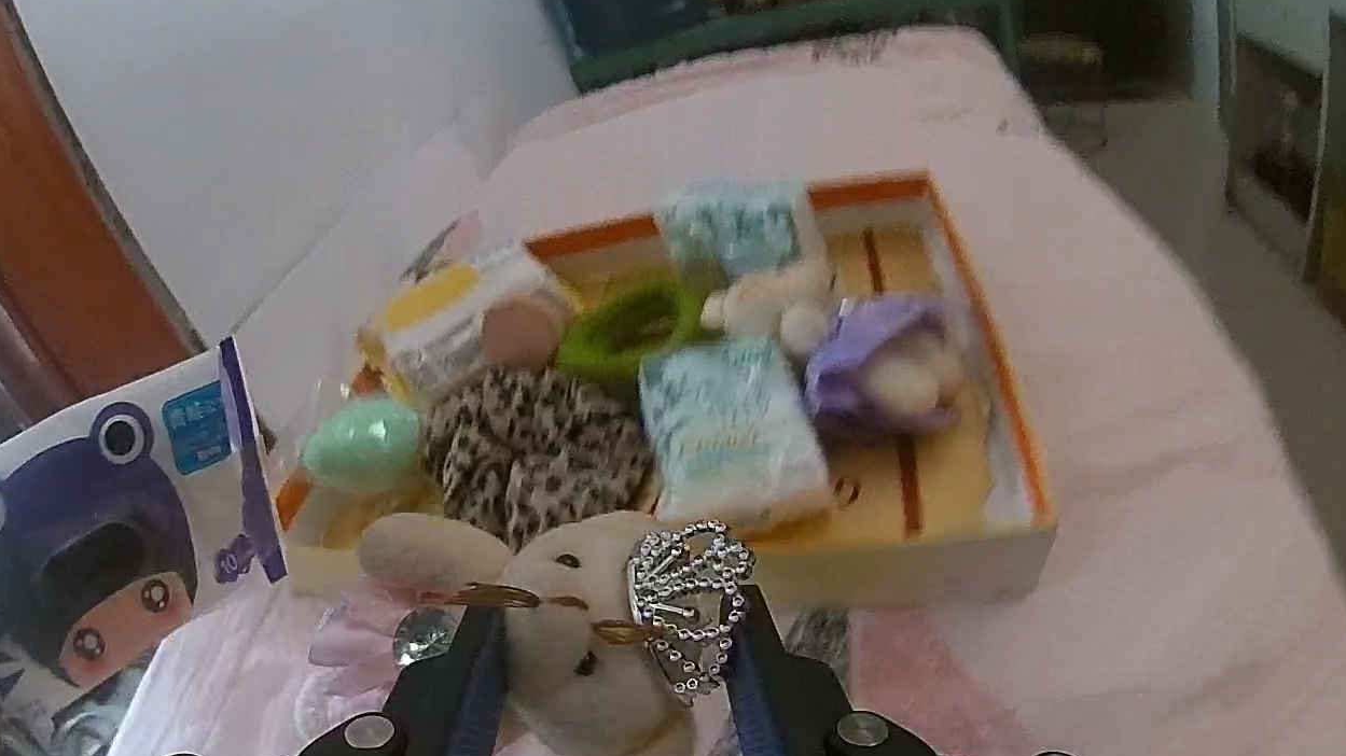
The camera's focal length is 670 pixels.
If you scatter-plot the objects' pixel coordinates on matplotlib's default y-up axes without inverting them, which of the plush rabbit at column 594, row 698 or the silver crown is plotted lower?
the silver crown
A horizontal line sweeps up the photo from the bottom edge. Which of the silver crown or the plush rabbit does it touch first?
the plush rabbit
